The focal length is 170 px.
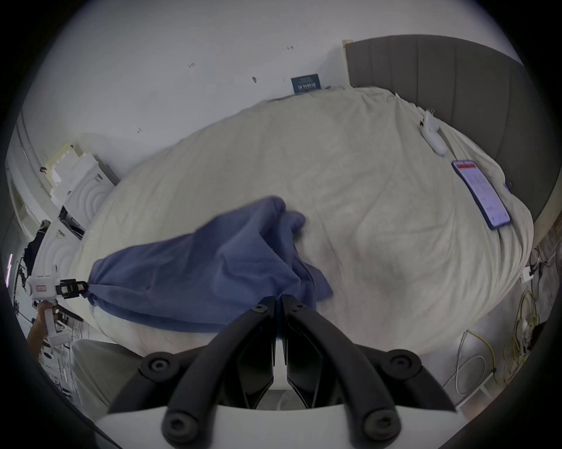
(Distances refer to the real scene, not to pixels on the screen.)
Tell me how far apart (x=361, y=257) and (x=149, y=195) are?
634 mm

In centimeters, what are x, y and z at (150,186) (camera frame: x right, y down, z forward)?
(-50.0, -14.5, 49.6)

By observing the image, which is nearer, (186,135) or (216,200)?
(216,200)

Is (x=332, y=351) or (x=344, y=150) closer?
(x=332, y=351)

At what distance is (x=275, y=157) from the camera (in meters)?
0.344

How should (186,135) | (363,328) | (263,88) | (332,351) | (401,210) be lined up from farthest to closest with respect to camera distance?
(186,135), (263,88), (401,210), (363,328), (332,351)

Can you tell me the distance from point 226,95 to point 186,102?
289 millimetres

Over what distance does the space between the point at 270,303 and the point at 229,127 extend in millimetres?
743

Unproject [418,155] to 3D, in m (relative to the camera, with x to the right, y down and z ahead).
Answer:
(0.270, -0.137, 0.236)

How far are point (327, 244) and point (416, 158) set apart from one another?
257mm

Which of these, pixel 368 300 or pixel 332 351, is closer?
pixel 332 351

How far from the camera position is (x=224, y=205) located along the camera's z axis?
0.977ft

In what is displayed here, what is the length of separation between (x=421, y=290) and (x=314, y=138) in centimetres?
35.9

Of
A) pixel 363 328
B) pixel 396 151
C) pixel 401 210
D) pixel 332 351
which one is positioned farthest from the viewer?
pixel 396 151

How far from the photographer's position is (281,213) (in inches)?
8.93

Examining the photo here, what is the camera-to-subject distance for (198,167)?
436 mm

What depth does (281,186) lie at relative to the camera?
286mm

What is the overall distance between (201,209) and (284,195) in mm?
172

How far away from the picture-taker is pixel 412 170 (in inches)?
8.77

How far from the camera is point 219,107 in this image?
883 millimetres

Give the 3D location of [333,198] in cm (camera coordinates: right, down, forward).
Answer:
(7.8, -3.9, 23.8)

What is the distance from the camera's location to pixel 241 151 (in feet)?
1.352

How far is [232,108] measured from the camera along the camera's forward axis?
0.903 meters
